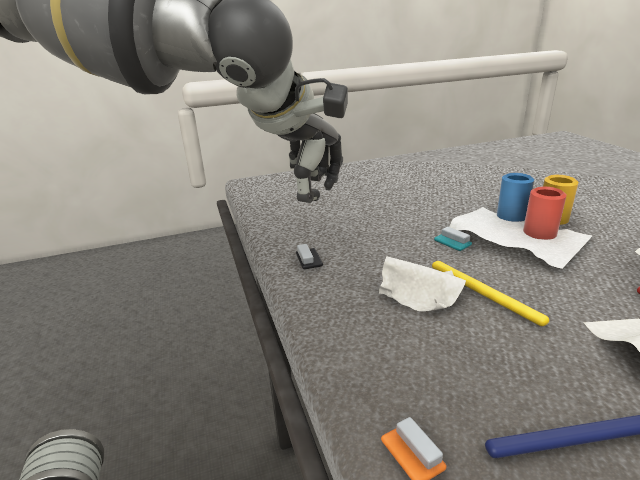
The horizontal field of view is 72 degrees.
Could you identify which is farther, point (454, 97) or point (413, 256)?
point (454, 97)

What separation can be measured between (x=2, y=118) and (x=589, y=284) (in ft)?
7.316

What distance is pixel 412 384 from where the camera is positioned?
1.276ft

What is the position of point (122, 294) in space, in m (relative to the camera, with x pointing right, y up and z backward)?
(-0.835, -0.230, -1.864)

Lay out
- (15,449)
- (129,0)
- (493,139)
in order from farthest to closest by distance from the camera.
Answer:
(493,139) > (15,449) > (129,0)

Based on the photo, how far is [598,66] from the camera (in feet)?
7.210

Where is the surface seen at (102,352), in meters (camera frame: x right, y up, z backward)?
(-0.764, -0.395, -1.549)

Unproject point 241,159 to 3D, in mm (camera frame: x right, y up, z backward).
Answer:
(-406, 417, -2283)

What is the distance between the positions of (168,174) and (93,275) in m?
0.593

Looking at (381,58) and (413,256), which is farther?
(381,58)

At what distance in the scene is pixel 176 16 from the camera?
345 mm

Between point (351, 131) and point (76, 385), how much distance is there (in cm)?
173.6

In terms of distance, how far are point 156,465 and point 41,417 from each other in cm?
43.2

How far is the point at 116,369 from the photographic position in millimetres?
1472

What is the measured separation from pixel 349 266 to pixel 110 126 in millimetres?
1851

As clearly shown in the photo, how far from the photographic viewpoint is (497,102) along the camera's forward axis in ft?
8.592

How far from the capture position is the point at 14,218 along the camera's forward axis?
206.6 centimetres

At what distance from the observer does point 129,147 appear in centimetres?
208.9

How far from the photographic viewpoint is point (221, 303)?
5.832 ft

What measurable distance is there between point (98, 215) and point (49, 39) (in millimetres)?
2021

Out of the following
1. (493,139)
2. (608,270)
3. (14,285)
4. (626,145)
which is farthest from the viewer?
(493,139)

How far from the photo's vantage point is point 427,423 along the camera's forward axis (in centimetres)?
35.3
